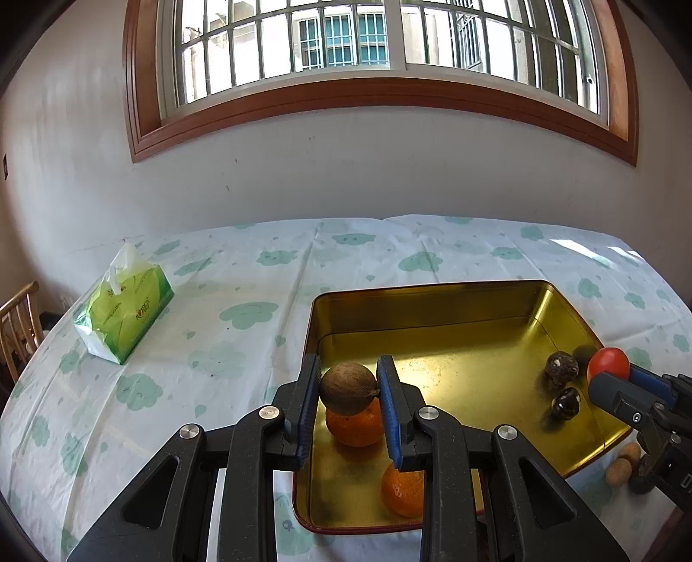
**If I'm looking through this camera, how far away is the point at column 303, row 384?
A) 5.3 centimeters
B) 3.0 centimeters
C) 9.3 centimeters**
C)

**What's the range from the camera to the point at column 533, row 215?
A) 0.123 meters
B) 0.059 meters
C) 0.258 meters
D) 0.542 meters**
D)

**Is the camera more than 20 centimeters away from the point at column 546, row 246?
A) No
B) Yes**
B)

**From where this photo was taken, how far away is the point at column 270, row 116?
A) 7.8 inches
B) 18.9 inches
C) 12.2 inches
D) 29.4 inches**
B)

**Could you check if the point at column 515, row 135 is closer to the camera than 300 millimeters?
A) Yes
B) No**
B)

